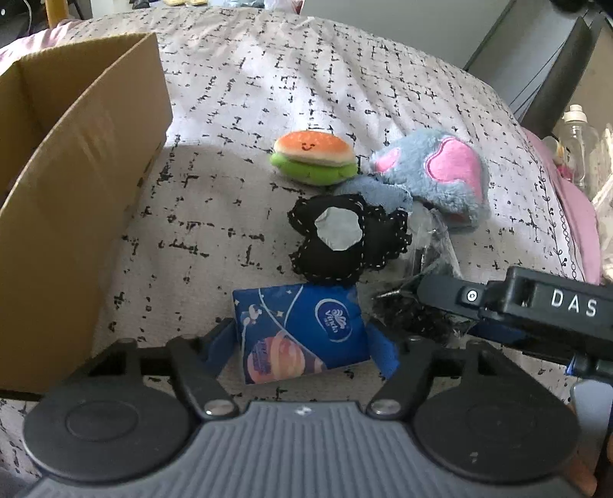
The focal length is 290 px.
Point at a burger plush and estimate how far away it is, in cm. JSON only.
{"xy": [313, 158], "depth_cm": 18.3}
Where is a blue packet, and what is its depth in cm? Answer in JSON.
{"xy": [301, 329], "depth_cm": 13.9}
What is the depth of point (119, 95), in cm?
10.4
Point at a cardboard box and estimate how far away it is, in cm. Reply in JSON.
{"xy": [86, 113], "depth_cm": 8.5}
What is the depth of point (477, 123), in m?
0.321
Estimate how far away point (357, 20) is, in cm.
98.8
